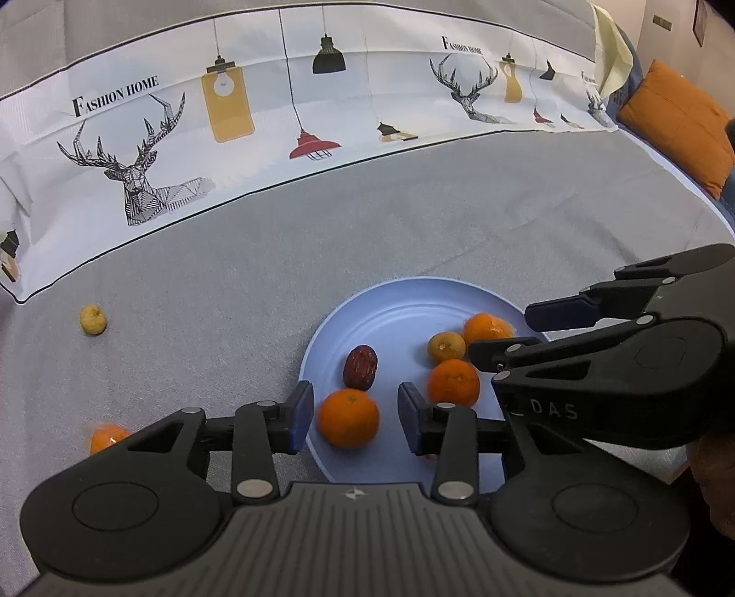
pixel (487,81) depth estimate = 58.3 centimeters
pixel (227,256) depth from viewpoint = 32.4 centimeters
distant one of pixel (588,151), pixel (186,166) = pixel (588,151)
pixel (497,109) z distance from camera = 62.8 centimeters
